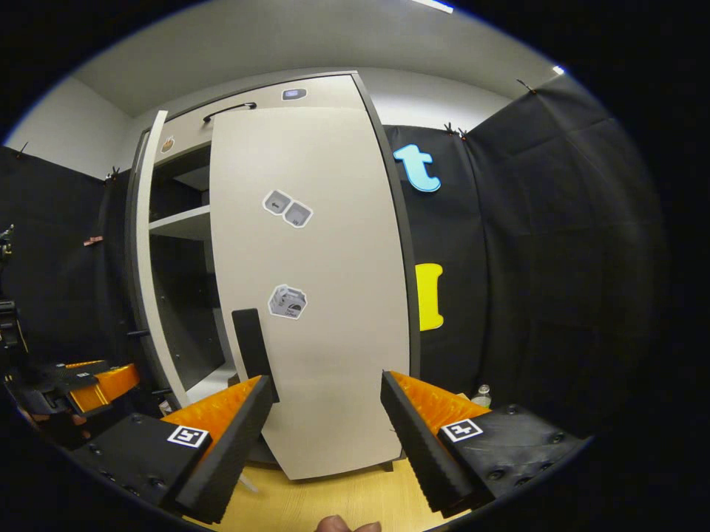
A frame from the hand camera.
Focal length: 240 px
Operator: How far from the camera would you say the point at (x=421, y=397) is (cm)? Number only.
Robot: 10.3
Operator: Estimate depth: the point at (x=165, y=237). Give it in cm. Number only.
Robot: 43.1
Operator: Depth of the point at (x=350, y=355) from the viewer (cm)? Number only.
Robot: 32.2
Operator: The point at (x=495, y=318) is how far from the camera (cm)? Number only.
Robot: 99.4
